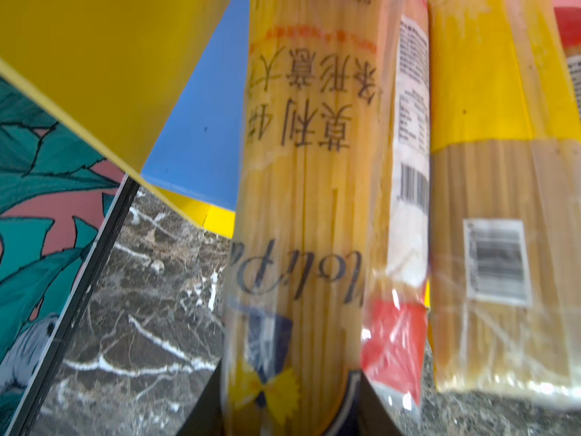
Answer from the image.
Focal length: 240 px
Give me the range from the camera to pixel 6,29. [millimetres] Just the number.

76

Ranking pixel 185,323 and the yellow-banded packet @ 493,234 by distance from the camera, which comes out farther?

pixel 185,323

The red-ended packet @ 404,227 — depth? [millimetres] Just the number.

121

Between pixel 52,219 and pixel 395,190, which is further from where the shot was taken?

pixel 52,219

What is the depth value of pixel 443,403? [millimetres] Just the number.

260

